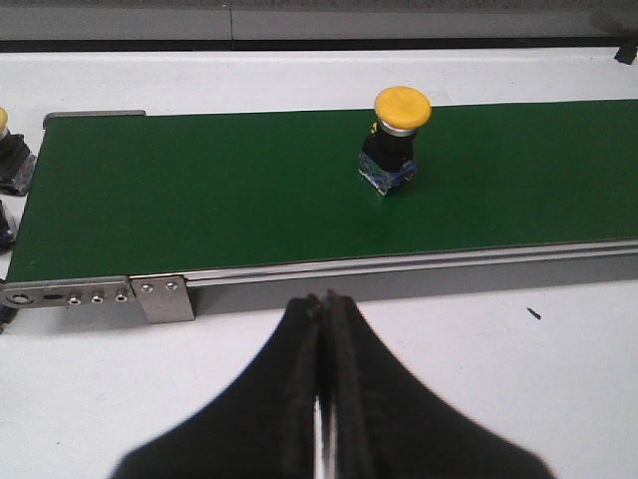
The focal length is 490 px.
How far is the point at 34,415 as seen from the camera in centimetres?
32.9

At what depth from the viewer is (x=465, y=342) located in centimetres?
38.3

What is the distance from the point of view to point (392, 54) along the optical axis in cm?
58.7

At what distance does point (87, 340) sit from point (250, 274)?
136 mm

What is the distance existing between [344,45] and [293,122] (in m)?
0.218

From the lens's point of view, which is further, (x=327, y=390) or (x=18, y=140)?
(x=18, y=140)

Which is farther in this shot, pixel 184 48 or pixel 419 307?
pixel 184 48

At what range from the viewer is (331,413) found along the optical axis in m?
0.100

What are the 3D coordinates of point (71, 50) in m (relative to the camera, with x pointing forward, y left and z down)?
(0.541, 0.273, -0.183)

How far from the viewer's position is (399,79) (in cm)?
56.1

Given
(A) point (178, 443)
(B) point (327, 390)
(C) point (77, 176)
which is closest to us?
(A) point (178, 443)

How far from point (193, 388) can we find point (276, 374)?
0.295 m

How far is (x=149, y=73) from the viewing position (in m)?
0.531

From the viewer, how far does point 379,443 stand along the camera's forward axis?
63mm

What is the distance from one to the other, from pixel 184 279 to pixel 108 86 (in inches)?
11.39

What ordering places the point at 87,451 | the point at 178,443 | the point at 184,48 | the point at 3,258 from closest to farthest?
the point at 178,443 → the point at 87,451 → the point at 3,258 → the point at 184,48

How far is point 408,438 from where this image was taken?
2.51 inches

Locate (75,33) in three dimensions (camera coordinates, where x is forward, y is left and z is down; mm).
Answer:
(530, 263, -197)

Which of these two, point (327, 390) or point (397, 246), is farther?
point (397, 246)

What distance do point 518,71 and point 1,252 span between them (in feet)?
1.855

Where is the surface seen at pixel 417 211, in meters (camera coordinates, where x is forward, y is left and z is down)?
(0.366, -0.073, -0.005)

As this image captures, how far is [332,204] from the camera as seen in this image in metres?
0.364
